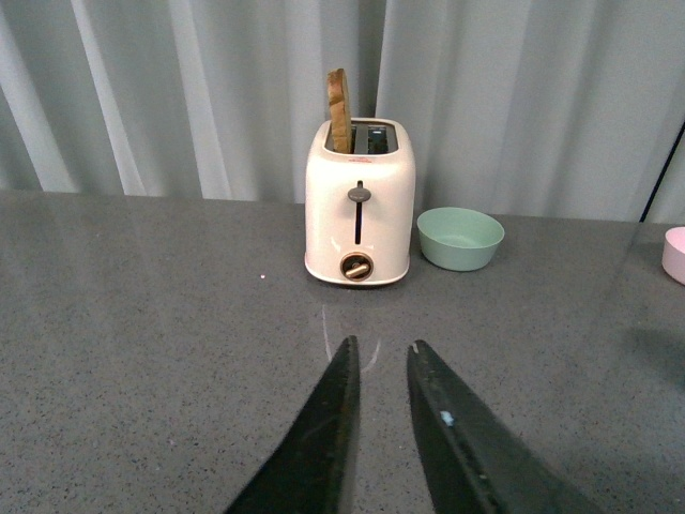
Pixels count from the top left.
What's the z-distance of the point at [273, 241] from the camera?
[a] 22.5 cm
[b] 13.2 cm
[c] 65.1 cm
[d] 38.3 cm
c
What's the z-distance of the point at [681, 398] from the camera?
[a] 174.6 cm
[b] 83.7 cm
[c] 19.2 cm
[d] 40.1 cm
d
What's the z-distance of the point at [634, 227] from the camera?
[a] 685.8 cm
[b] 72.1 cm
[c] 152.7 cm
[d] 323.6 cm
b
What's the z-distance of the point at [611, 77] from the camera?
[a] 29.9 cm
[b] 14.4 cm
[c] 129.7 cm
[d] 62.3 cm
d
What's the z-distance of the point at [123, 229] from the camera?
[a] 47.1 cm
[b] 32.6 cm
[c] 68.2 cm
c
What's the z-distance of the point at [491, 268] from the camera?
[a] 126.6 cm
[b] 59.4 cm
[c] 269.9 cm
b
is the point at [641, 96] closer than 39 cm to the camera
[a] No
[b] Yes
a
